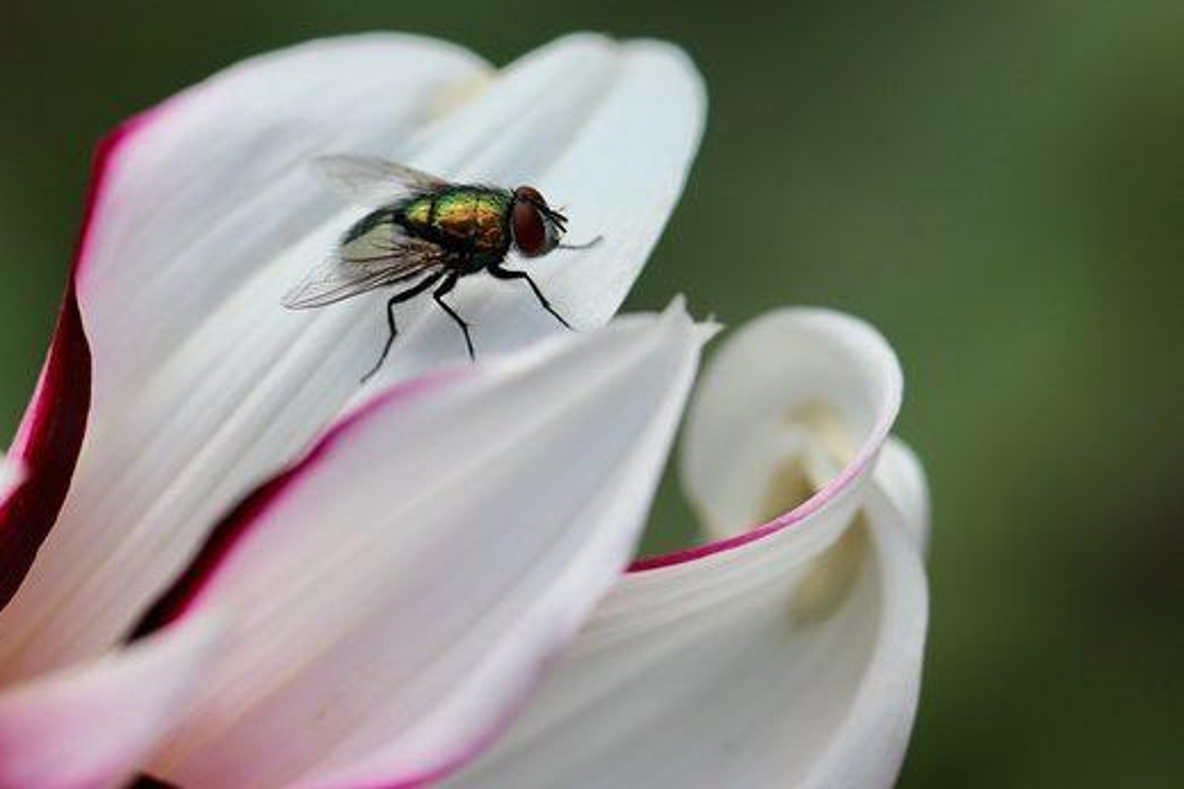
the fly @ column 430, row 240 maximum length	11 mm
